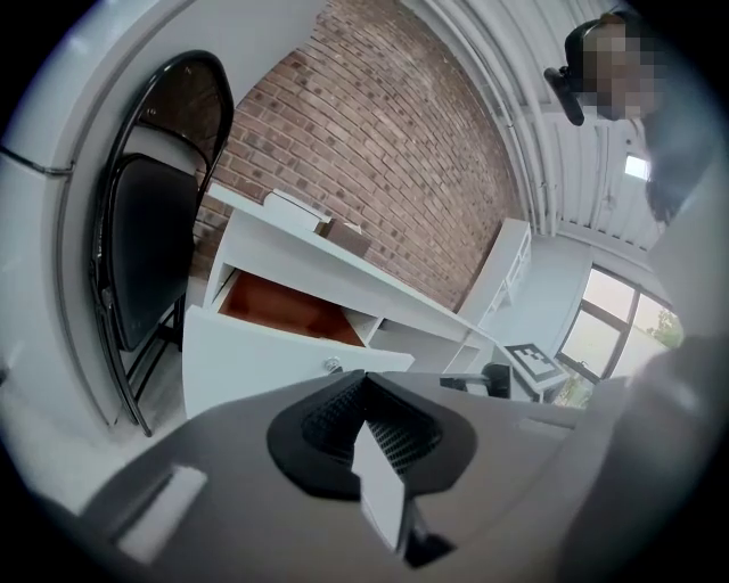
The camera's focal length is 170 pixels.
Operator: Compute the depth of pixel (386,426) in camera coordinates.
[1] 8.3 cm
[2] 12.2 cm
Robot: 1
